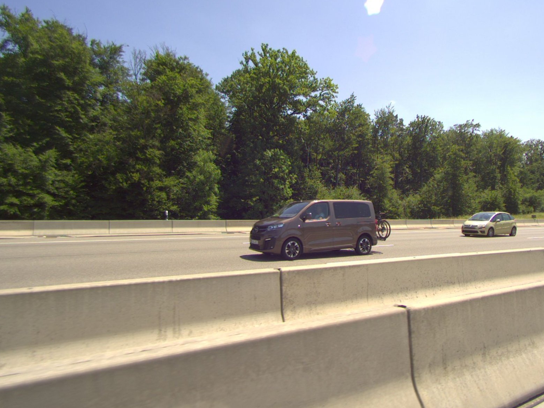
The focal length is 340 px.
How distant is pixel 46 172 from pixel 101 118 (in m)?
12.8

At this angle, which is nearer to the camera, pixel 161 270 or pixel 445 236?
pixel 161 270

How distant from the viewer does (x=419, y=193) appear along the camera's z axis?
71814 mm

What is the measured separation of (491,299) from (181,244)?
12.5m

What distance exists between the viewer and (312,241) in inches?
450

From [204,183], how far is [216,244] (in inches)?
1368

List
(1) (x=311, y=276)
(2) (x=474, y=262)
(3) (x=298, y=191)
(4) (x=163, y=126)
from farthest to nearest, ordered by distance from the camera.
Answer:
(3) (x=298, y=191) > (4) (x=163, y=126) > (2) (x=474, y=262) > (1) (x=311, y=276)

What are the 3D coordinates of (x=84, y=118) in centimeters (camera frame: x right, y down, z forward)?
(-2076, -915, 4013)

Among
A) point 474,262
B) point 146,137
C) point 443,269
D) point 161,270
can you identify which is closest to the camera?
point 443,269

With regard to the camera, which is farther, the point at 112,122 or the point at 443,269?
the point at 112,122

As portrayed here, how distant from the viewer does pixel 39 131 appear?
37738mm

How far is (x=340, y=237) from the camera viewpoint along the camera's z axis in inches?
454

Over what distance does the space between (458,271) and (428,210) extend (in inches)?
2743

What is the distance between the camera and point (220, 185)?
4918 cm

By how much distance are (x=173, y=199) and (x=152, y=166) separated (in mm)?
4774

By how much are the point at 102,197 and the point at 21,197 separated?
7.91 meters

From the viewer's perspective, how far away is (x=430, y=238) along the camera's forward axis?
17.8 metres

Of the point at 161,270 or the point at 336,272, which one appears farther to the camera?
the point at 161,270

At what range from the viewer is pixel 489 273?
217 inches

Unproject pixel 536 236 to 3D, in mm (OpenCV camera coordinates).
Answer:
(15880, 1861, 19438)

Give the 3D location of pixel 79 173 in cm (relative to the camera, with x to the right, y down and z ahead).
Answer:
(-2024, -308, 3796)

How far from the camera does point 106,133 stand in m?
39.8

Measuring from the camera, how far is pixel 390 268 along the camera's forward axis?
456cm
